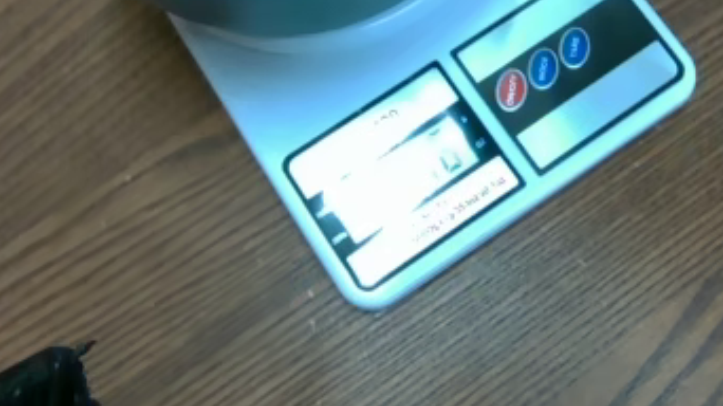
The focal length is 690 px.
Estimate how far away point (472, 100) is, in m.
0.25
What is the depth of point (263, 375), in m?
0.24
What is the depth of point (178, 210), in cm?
26.3
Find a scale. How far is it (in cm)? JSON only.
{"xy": [421, 119], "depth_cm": 24.9}
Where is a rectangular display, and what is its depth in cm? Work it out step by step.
Pixel: (404, 172)
Endpoints: (322, 228), (479, 121)
Apparent size = √((479 − 322)² + (228 − 121)²) = 190 px
True size ≈ 6.7 cm
Distance = focal length × true size / apparent size = 690 × 6.7 / 190 = 24.3 cm
